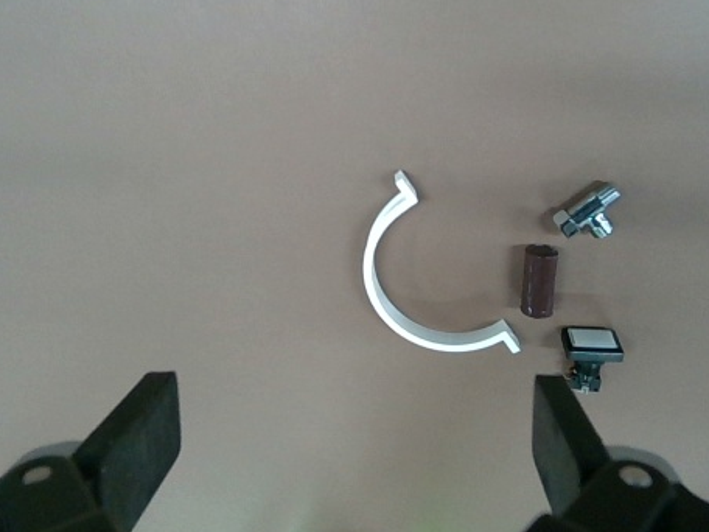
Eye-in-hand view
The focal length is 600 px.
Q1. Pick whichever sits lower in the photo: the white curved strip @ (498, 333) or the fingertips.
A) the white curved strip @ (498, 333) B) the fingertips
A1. B)

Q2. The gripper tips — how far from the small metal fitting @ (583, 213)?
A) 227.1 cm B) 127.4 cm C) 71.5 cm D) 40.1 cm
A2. D)

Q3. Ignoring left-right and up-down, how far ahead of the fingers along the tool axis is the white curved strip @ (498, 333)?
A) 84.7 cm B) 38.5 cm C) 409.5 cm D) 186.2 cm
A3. B)

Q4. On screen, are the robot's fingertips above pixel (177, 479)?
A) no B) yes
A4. B)

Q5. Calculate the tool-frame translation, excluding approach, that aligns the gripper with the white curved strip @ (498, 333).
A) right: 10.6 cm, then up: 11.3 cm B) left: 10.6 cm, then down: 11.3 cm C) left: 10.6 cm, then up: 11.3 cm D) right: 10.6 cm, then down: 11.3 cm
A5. D)

